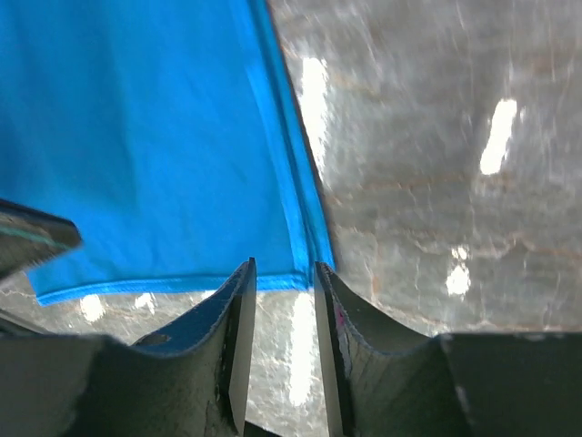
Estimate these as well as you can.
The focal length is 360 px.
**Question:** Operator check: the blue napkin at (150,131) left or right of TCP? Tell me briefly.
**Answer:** The blue napkin at (150,131) is positioned to the gripper's left.

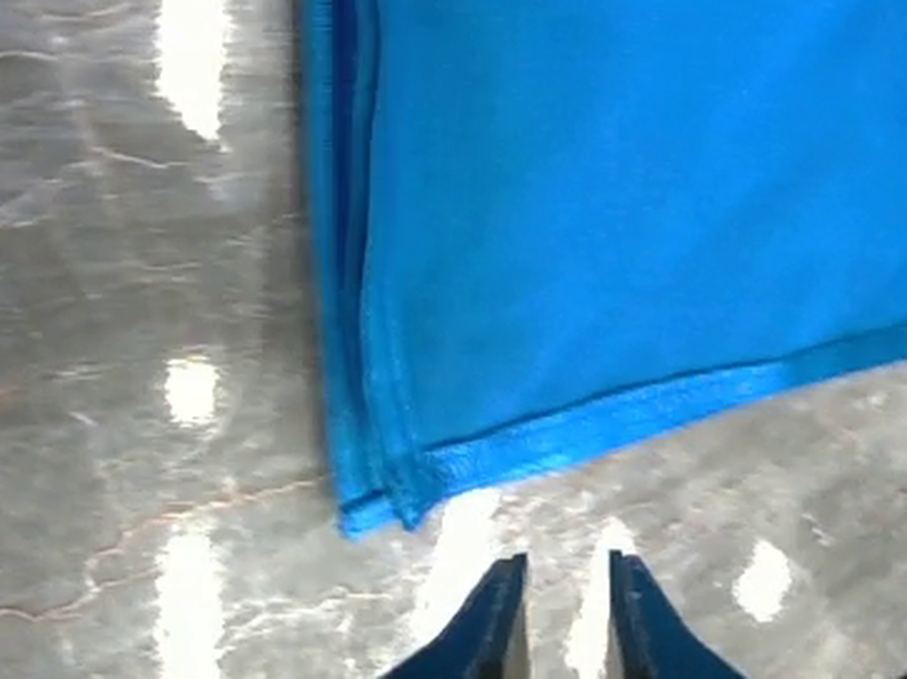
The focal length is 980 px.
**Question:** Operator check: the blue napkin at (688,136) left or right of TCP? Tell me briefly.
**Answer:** The blue napkin at (688,136) is positioned to the gripper's right.

